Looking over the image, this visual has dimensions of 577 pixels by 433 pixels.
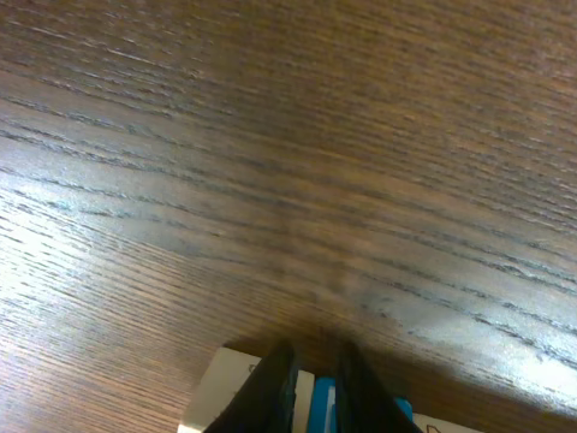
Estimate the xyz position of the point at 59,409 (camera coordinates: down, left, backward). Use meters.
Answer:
(0.069, 0.082, -0.144)

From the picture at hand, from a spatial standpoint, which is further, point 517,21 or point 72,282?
point 72,282

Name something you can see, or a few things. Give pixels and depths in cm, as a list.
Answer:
- blue strip (322,407): 10.8 cm

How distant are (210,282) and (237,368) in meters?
0.026

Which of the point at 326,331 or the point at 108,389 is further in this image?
the point at 108,389

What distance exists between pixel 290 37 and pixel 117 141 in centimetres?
5.3

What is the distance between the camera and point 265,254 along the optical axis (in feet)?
0.357

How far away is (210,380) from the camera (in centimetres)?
11.0

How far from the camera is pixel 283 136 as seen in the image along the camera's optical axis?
0.097m

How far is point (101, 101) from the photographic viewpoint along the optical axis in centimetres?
10.3

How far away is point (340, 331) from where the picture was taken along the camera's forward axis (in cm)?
11.3

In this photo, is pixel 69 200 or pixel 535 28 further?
pixel 69 200

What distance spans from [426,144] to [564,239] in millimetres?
43

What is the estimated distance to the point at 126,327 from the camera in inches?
4.95

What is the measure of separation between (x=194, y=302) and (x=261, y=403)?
0.060 m

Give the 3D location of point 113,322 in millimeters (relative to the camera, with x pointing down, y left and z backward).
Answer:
(34, 55, -126)

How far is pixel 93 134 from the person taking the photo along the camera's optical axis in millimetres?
106

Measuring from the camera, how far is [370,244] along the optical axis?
102 mm
